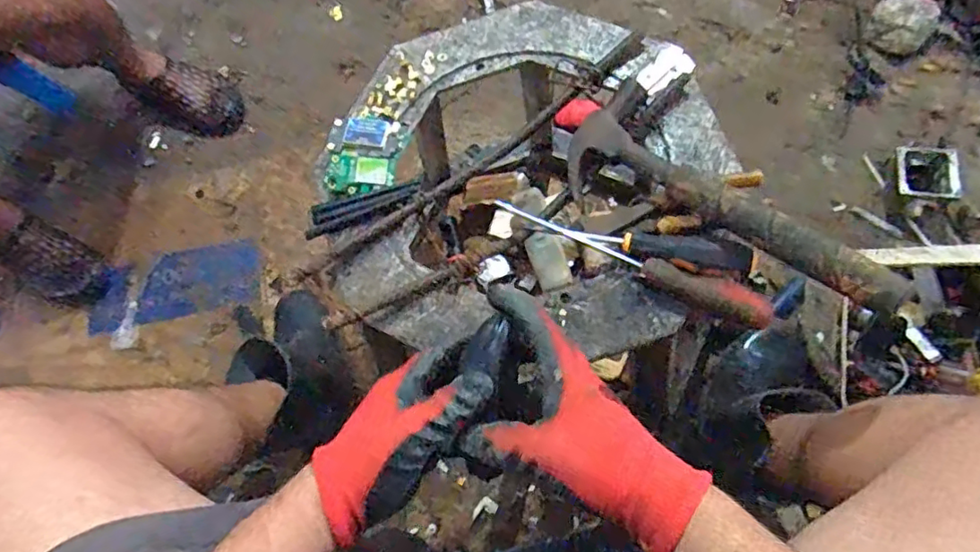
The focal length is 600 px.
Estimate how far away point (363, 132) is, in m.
0.603
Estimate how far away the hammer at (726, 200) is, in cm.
49.9
